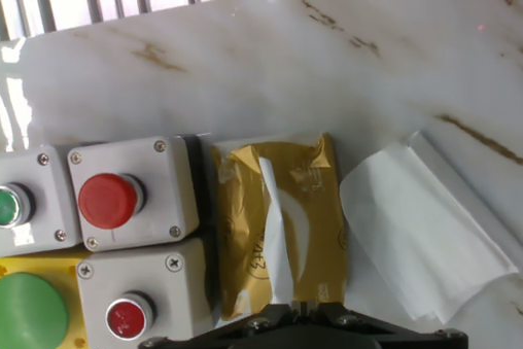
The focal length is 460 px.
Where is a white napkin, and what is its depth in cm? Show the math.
Position in the image: (440, 246)
Edge pixels: (377, 154), (474, 294)
Span in the image = √((474 − 377)² + (294 − 154)²) = 170 px
Actual span ≈ 13.5 cm
Distance from the camera = focal length × actual span ÷ span in the image = 460 × 13.5 ÷ 170 = 36.5 cm
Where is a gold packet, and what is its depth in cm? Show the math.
Position in the image: (303, 163)
Edge pixels: (219, 231), (343, 220)
Span in the image = √((343 − 219)² + (231 − 220)²) = 124 px
Actual span ≈ 9.3 cm
Distance from the camera = focal length × actual span ÷ span in the image = 460 × 9.3 ÷ 124 = 34.5 cm
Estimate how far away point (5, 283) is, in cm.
30.7
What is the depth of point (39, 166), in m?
0.31
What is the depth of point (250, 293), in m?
0.32
